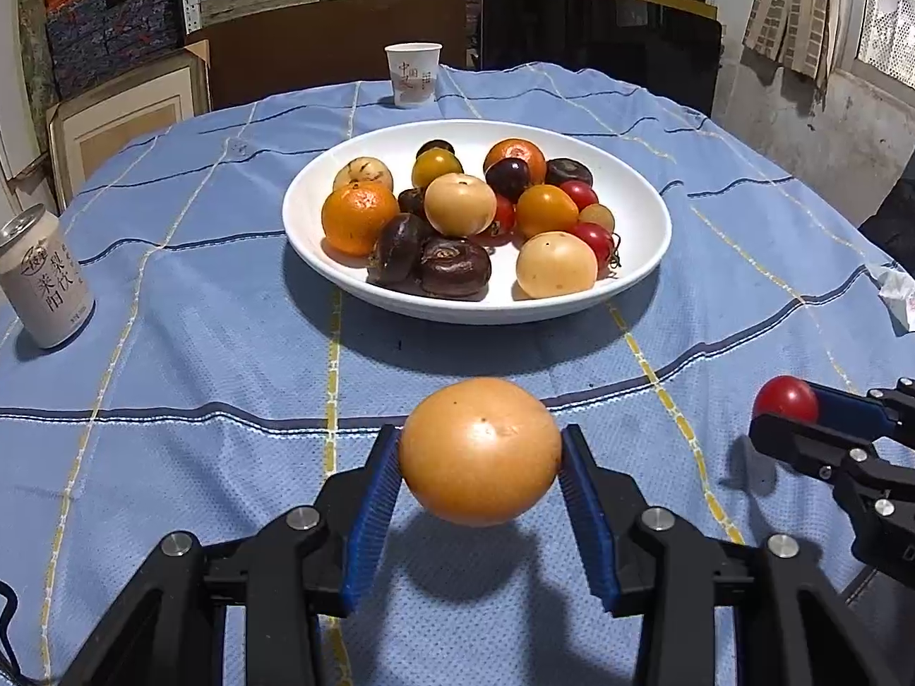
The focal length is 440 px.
Towing the large round tan-orange fruit at 479,445 and the paper cup away from the lens together, is the paper cup the trailing one?
=> no
If y counts upward from the bottom of the image, does min(y of the large round tan-orange fruit at 479,445, y of the paper cup) equal the y of the large round tan-orange fruit at 479,445?
=> yes
